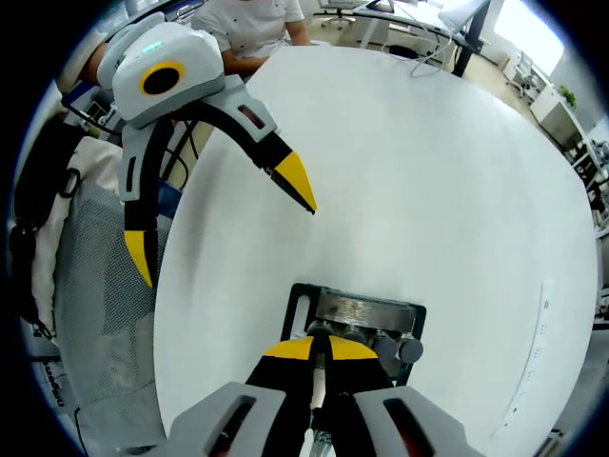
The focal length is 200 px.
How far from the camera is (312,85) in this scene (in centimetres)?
26.1

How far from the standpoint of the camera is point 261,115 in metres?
0.123

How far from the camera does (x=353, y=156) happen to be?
22.2cm

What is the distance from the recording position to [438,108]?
23.7cm

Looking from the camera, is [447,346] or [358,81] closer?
[447,346]

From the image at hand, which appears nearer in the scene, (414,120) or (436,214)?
(436,214)

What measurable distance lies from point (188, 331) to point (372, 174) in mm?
287

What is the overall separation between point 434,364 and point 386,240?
152 mm

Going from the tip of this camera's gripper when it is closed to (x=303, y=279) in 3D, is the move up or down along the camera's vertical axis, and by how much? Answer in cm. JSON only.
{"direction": "up", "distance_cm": 2.5}

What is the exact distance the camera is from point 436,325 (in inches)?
6.82

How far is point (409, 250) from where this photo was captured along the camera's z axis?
193mm

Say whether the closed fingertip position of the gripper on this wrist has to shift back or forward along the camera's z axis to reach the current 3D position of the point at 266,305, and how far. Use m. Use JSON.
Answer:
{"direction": "forward", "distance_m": 0.067}

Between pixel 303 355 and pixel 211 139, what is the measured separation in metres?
0.307

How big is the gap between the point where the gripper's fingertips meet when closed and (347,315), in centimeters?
2.8

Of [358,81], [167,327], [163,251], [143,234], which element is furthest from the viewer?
[358,81]

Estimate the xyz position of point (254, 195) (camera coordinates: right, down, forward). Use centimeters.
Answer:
(-6.9, -5.3, 22.0)

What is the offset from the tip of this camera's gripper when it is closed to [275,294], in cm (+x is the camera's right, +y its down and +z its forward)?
(-4.3, -0.9, 6.9)

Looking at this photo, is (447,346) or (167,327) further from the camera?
(167,327)

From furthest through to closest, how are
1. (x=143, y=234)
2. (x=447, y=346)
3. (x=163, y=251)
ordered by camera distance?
(x=163, y=251) > (x=447, y=346) > (x=143, y=234)

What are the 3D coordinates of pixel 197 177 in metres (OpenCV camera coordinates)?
(-0.162, -0.089, 0.236)

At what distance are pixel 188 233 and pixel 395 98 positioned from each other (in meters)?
0.362

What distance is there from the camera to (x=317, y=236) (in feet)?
0.668

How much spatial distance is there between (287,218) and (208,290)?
0.121 meters

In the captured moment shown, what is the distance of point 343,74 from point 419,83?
0.148m

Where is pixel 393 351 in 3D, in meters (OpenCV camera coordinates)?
(0.054, 0.076, 0.116)

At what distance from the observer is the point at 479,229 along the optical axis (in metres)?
0.190

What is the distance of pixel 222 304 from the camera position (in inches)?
7.71
